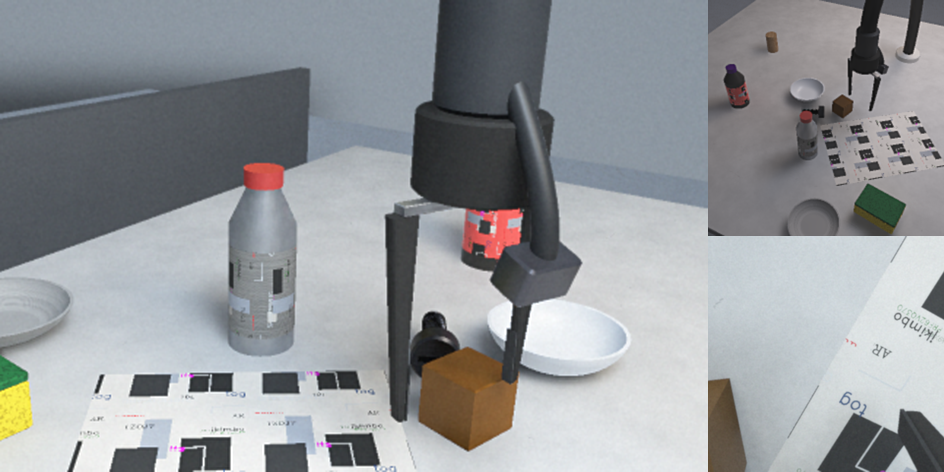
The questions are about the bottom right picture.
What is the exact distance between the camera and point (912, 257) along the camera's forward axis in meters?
0.138

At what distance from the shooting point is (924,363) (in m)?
0.154

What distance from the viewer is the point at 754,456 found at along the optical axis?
0.163 m

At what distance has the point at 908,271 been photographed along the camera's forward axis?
0.460ft

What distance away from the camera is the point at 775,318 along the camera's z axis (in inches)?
5.61

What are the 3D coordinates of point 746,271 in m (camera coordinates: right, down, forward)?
(-0.033, -0.034, 0.135)

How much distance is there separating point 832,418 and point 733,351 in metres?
0.055

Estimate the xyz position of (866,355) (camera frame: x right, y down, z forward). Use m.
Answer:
(0.018, 0.001, 0.150)

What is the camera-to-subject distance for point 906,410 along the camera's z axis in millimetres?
160

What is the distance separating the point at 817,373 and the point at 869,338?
0.092 ft

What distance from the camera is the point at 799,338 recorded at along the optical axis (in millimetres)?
146

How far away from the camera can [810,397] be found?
0.509 feet

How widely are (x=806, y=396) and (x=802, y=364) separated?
16 millimetres

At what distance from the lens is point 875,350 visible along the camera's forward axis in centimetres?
15.0

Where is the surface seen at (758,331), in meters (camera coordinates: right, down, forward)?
(-0.029, -0.010, 0.144)
